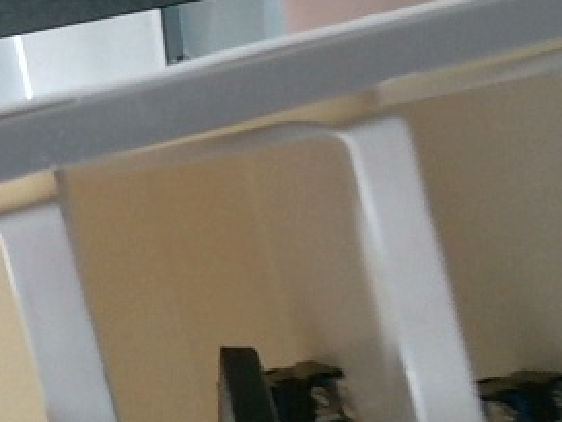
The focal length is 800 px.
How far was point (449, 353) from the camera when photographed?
6.42 inches

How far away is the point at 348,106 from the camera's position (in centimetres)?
15.6

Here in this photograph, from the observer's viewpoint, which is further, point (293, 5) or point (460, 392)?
point (293, 5)

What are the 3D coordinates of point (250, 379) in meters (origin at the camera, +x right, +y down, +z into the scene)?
(-0.006, 0.030, 0.149)

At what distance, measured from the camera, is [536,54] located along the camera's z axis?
0.556 feet

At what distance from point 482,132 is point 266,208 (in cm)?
6.7

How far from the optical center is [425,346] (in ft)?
0.53

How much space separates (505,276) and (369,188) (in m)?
0.12

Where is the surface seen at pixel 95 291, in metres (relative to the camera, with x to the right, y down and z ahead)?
(-0.060, 0.026, 0.256)

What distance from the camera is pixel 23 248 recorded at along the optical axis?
0.13m

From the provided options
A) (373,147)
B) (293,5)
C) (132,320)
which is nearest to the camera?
(373,147)

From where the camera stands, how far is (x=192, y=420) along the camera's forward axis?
25.9 centimetres

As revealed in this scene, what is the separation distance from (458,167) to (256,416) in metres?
0.14

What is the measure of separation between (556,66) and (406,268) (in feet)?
0.19

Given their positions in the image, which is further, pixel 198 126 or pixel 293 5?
pixel 293 5

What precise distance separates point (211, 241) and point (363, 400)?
74 millimetres

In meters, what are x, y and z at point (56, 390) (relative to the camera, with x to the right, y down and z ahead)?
(-0.038, 0.030, 0.134)

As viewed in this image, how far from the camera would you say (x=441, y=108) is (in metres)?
0.25

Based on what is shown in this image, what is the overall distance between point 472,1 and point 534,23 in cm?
1.3

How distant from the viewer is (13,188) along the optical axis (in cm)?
13.1

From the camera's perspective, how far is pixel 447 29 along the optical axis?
5.92 inches

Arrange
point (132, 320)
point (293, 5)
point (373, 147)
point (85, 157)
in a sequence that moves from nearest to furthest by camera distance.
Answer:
point (85, 157), point (373, 147), point (132, 320), point (293, 5)
